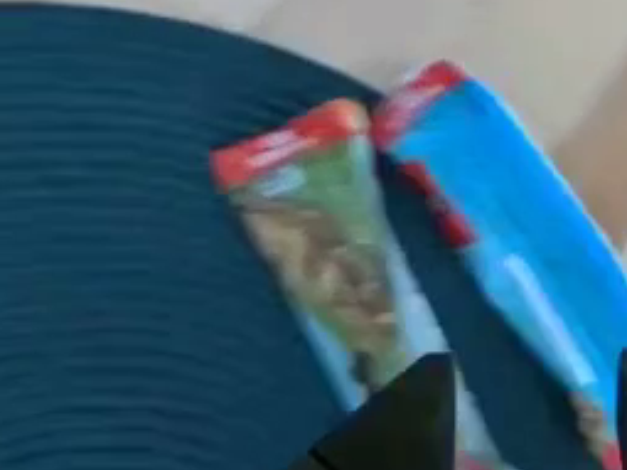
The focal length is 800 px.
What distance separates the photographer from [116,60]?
8.89 inches

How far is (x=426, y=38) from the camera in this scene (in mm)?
245

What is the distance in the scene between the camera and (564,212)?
8.84 inches

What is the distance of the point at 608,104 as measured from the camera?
0.255m

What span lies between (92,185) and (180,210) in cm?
2.3

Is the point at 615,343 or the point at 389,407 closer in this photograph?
the point at 389,407

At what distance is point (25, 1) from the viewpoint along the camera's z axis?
22.3 cm

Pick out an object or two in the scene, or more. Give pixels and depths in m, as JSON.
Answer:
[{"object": "multicoloured bar", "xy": [347, 269], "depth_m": 0.214}]

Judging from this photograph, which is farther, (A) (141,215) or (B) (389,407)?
(A) (141,215)

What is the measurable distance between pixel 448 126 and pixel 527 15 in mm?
59

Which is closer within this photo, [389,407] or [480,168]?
[389,407]

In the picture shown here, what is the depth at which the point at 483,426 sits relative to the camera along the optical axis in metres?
0.230

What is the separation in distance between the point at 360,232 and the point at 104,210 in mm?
67

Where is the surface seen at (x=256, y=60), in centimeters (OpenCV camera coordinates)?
(-1.5, -4.9, 23.2)

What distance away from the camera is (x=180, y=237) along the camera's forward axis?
0.742 feet

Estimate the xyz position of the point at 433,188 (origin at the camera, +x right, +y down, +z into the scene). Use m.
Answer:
(0.035, -0.013, 0.226)

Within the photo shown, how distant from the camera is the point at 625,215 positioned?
0.254 m

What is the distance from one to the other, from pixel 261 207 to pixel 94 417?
0.069 meters
